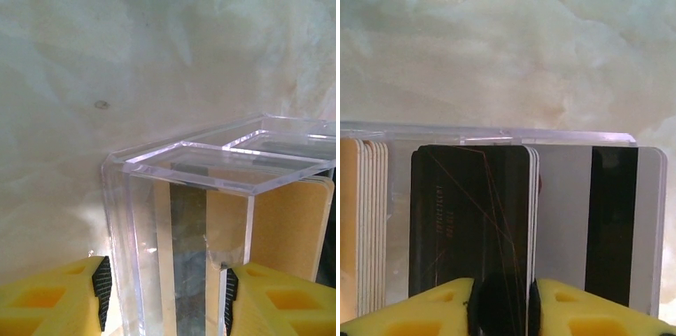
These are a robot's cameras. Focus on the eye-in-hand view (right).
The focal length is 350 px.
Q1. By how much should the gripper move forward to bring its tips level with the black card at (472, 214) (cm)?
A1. 1.3 centimeters

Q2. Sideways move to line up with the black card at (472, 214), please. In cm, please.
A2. left 0.9 centimeters

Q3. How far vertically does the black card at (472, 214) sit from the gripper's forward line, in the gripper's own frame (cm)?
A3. up 1.8 centimeters

